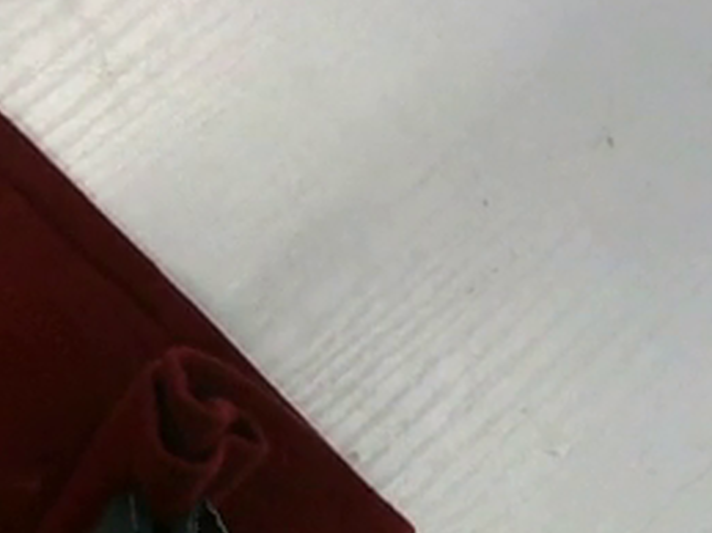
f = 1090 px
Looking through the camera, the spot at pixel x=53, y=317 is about 18 centimeters away.
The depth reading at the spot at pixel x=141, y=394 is 15 centimeters.
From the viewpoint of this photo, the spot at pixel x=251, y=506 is 19 centimeters away.
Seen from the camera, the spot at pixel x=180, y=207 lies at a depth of 19 centimeters.
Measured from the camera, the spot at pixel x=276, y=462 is 19 centimeters away.
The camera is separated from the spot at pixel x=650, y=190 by 21 centimeters.
